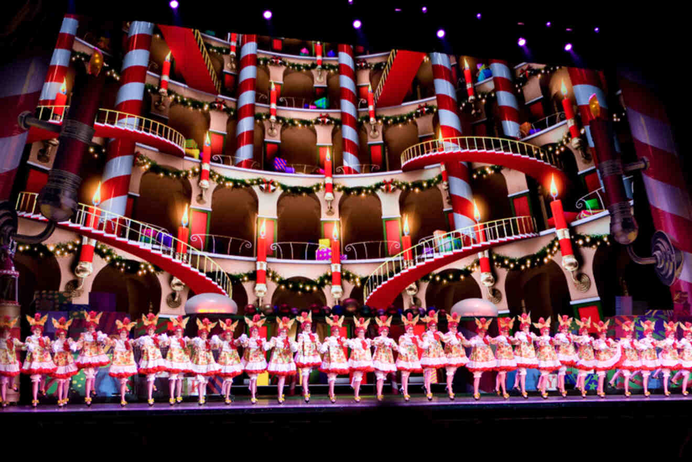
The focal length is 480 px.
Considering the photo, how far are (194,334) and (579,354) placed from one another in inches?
280

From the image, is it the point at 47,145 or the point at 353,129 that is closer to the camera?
the point at 47,145

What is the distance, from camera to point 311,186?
56.8 ft

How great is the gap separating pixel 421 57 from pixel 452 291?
355 inches

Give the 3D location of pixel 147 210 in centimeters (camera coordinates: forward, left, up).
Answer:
(1752, 731, 77)

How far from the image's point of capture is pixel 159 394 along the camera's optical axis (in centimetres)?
871

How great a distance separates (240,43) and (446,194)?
11.7 meters

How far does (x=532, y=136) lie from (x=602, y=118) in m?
10.2

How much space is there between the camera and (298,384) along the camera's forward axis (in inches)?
405

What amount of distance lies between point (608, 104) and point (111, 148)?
1466cm

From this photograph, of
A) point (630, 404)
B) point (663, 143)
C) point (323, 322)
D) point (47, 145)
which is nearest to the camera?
point (630, 404)

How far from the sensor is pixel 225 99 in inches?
757

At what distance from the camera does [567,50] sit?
704cm

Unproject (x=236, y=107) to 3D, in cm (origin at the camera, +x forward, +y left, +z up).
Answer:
(1950, 447, 504)

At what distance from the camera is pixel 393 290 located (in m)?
14.8

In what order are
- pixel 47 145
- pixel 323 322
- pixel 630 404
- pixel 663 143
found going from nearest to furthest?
1. pixel 630 404
2. pixel 663 143
3. pixel 323 322
4. pixel 47 145

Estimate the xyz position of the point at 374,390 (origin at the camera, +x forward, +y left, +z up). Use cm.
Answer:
(978, -58, -328)

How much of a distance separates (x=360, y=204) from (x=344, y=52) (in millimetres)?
6872

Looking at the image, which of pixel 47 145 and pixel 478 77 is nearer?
pixel 47 145

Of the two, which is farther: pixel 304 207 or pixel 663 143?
pixel 304 207

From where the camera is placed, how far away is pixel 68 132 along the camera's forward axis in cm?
493

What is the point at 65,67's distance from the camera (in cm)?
1431

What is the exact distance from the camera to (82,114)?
197 inches
